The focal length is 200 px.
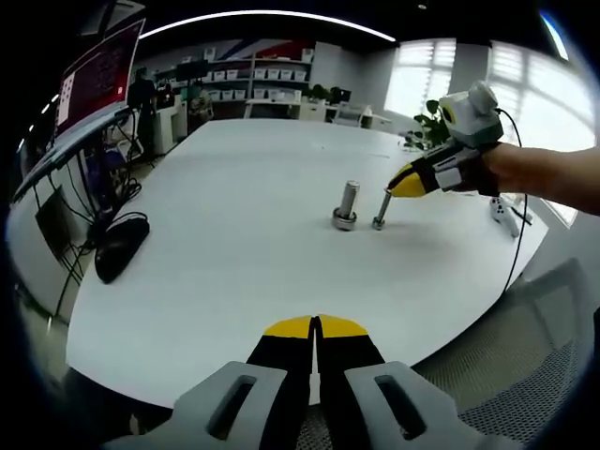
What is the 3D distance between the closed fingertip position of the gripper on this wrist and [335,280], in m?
0.093

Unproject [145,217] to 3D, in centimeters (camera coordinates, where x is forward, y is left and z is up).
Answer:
(24.0, 26.8, 1.7)

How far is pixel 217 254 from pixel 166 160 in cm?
42.2

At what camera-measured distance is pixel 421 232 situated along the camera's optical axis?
1.002 feet

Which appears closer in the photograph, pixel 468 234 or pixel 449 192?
pixel 468 234

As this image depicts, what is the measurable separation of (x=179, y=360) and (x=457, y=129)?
0.380 m

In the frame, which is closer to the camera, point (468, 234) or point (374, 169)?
point (468, 234)

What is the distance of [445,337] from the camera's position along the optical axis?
0.521ft

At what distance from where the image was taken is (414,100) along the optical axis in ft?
10.932

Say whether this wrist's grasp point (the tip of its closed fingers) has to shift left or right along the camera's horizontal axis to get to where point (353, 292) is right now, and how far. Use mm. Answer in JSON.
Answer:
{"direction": "right", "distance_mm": 48}

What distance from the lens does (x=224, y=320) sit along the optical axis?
15.7 cm

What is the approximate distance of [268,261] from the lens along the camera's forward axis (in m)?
0.222

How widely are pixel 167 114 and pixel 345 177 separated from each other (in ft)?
12.656

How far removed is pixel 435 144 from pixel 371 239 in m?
0.869

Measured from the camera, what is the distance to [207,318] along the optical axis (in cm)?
15.4

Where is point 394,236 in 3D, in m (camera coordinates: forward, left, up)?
(0.287, -0.128, -0.013)

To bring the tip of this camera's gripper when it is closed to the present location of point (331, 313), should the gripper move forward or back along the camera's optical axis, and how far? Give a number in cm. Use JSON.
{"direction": "forward", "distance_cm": 5.6}

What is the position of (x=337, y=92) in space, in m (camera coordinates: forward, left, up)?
(3.502, -0.574, 2.903)

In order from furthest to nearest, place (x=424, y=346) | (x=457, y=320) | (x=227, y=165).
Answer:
(x=227, y=165) > (x=457, y=320) > (x=424, y=346)

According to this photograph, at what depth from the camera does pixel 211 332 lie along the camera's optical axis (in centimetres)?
14.5

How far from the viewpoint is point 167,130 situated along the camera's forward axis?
101.85 inches

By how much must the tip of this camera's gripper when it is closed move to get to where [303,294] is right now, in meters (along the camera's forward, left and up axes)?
(0.069, 0.005, -0.017)

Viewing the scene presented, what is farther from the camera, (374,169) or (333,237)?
(374,169)

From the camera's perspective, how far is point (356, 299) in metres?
0.196

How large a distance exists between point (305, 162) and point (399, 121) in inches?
187.26

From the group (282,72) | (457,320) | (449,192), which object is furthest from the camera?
(282,72)

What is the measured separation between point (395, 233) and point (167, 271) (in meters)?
0.321
